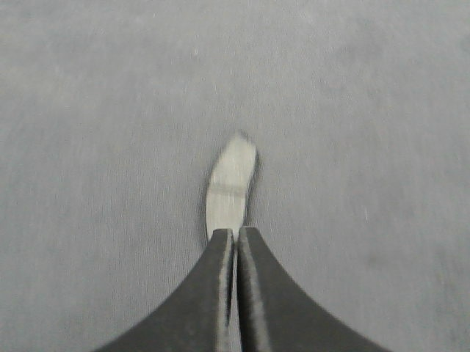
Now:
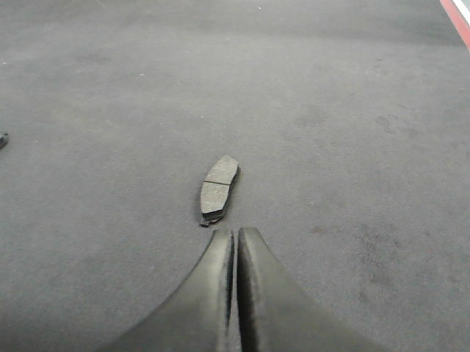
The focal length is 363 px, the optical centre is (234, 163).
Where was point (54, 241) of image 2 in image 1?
[16, 293]
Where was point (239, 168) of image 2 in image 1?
[257, 155]
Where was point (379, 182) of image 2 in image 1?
[464, 168]
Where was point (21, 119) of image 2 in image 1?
out of view
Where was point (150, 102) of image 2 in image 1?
[117, 26]
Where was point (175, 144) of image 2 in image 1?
[162, 109]
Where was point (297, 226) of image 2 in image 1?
[345, 257]
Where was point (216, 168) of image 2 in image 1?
[224, 161]
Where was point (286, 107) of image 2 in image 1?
[322, 24]
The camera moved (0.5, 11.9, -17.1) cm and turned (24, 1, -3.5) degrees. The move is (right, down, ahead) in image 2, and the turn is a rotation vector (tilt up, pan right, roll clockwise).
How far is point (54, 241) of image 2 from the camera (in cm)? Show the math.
Match in image 1: (16, 293)
Lens distortion: small
Corrected for the turn = (16, 293) rotated by (-24, -1, 3.5) degrees = (-74, 493)
Parallax in y = 493 - 241 = 252 px
Pixels from centre = 493 - 163 = 330 px
Depth = (focal length * move down - pixels from centre * move ahead) / parallax = (363 * 11.9 - 330 * (-17.1)) / 252 = (4319.7 - (-5643)) / 252 = 9962.7 / 252 = 39.5 cm
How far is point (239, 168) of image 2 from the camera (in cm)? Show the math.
Match in image 1: (257, 155)
Lens distortion: small
Corrected for the turn = (257, 155) rotated by (-24, -1, 3.5) degrees = (248, 316)
Parallax in y = 316 - 168 = 148 px
Pixels from centre = 316 - 163 = 153 px
Depth = (focal length * move down - pixels from centre * move ahead) / parallax = (363 * 11.9 - 153 * (-17.1)) / 148 = (4319.7 - (-2616.3)) / 148 = 6936 / 148 = 46.9 cm
